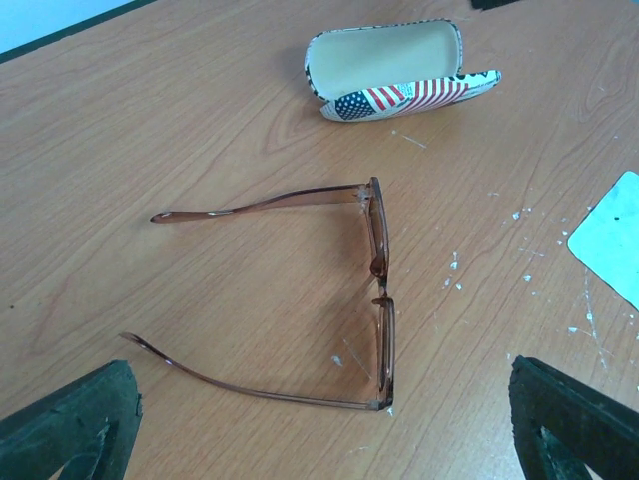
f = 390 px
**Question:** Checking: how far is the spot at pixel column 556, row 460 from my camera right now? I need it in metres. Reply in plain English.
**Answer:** I'd say 0.078 meters.

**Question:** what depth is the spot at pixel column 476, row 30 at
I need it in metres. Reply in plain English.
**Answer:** It's roughly 0.446 meters from the lens.

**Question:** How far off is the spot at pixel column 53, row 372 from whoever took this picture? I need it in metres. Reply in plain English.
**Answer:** I'd estimate 0.211 meters.

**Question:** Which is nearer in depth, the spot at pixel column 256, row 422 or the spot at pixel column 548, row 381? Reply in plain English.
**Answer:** Going with the spot at pixel column 548, row 381.

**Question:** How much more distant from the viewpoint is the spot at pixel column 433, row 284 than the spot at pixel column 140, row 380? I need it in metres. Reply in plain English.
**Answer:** My estimate is 0.062 meters.

